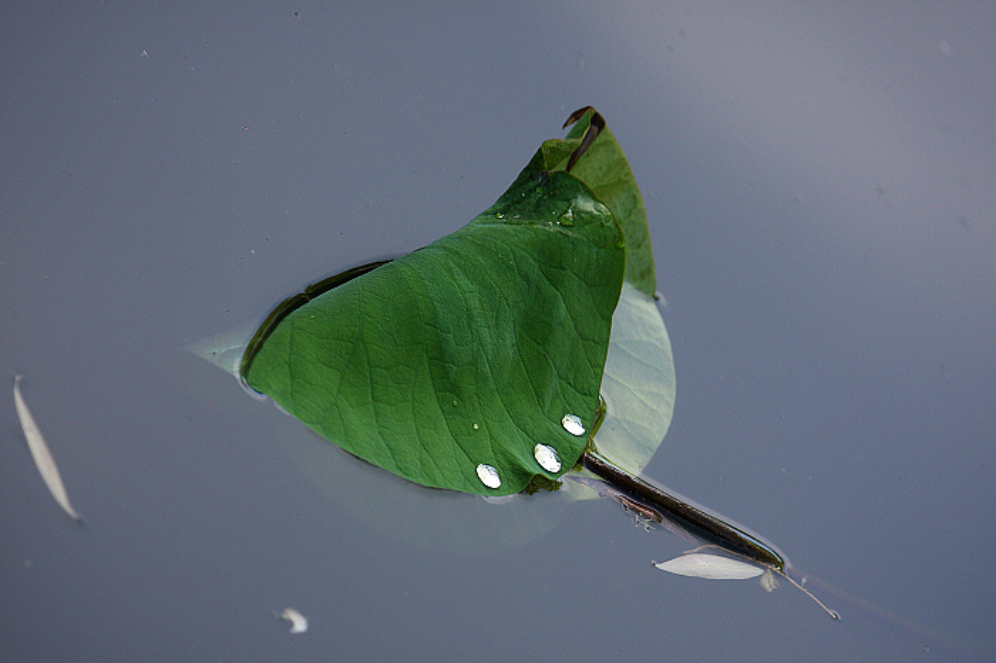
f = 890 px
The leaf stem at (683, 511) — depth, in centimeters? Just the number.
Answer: 30.7
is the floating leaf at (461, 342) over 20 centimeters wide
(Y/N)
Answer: N
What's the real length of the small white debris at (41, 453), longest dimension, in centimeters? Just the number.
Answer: 4.8
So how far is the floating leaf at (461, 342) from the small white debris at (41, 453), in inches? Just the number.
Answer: 5.3
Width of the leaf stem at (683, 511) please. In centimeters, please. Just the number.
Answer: 0.7
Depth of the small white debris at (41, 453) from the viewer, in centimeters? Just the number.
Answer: 27.2
